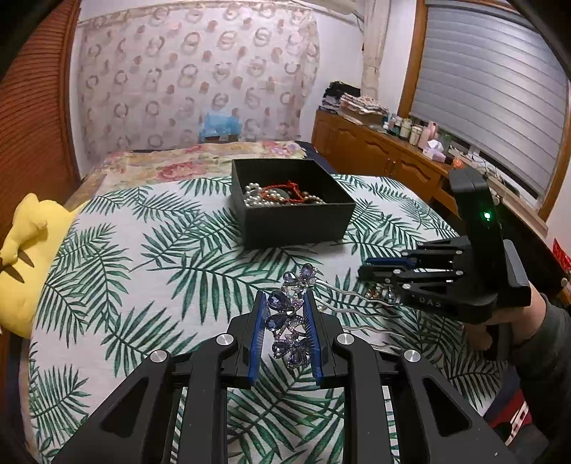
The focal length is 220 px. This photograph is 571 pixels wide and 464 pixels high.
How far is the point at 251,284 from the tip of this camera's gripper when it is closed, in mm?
85

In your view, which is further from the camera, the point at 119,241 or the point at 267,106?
the point at 267,106

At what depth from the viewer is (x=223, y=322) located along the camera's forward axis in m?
0.174

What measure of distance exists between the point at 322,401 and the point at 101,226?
1.101ft

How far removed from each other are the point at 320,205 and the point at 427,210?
1.052ft

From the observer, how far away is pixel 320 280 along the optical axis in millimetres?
224

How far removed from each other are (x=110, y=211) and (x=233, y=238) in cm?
20.9

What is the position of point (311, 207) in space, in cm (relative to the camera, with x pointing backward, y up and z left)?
(-22.4, 3.7, -2.7)

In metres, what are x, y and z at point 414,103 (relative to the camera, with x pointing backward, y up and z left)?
(-1.408, 1.238, -1.147)

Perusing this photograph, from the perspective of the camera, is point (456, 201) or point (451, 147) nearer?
point (456, 201)

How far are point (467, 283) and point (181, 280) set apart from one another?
0.254m

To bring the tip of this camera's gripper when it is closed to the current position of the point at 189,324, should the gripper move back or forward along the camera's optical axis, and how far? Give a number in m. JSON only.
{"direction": "forward", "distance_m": 0.035}

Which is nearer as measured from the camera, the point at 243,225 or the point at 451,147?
the point at 243,225

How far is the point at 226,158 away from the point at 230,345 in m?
1.250

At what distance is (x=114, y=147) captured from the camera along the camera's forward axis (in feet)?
4.750

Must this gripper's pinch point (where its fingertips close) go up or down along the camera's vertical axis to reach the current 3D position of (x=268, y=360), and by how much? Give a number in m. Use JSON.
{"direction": "down", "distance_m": 0.058}

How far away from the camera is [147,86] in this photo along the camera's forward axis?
1.242 metres

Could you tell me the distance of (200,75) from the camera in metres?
1.397

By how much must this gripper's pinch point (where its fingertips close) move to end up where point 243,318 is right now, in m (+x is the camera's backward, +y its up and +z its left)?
(0.034, 0.000, 0.019)

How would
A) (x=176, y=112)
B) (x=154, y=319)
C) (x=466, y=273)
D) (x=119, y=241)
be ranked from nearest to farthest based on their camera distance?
(x=466, y=273), (x=154, y=319), (x=119, y=241), (x=176, y=112)

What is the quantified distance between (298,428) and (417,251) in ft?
0.678

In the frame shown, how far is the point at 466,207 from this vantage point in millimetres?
105

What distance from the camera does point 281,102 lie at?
181.5 cm

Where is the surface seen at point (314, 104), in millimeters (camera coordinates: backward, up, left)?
(-1959, 1452, -302)

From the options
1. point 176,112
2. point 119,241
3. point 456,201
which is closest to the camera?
point 456,201

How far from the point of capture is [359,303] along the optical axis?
0.210m

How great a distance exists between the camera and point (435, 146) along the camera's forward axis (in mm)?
1079
